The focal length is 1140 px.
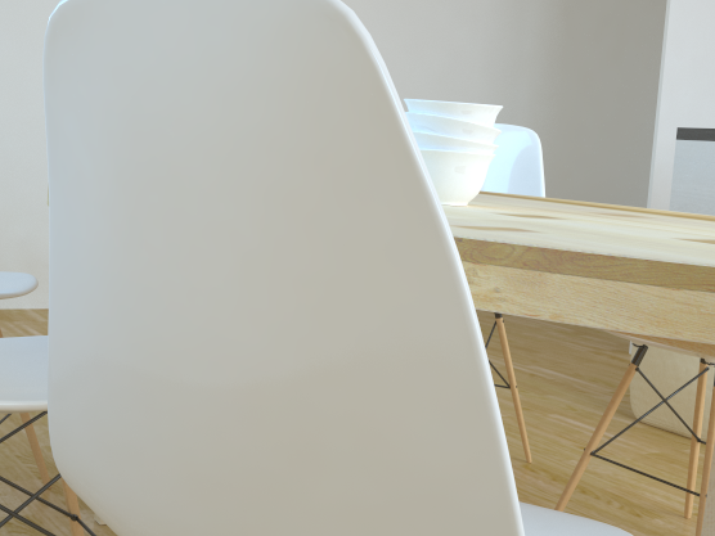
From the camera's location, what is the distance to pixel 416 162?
0.65m

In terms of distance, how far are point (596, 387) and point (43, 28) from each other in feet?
8.90

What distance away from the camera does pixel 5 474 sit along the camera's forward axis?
8.50 ft

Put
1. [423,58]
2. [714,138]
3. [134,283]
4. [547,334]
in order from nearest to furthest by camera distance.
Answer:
[134,283] → [714,138] → [547,334] → [423,58]

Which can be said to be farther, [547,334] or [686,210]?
[547,334]

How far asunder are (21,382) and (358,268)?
100cm

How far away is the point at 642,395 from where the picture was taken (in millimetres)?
3662

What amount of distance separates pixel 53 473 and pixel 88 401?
6.15 feet

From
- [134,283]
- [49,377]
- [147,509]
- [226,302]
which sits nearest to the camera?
[226,302]

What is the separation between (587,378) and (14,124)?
2579mm

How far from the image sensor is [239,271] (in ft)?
2.34

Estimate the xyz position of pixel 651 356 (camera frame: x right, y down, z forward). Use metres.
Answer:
(0.92, 0.28, 3.63)

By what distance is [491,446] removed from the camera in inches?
27.0

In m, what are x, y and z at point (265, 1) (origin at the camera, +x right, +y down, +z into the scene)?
(-0.05, -0.15, 0.65)

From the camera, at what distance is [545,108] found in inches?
249

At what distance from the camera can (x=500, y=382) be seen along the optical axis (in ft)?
13.6

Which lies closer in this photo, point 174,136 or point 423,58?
point 174,136

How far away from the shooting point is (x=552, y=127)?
6365mm

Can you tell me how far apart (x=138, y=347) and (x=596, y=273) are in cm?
43

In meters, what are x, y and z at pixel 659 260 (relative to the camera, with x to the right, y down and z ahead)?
(0.26, -0.01, 0.99)

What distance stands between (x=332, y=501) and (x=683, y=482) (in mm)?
2471

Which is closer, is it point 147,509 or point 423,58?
point 147,509

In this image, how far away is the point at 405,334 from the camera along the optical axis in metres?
0.68
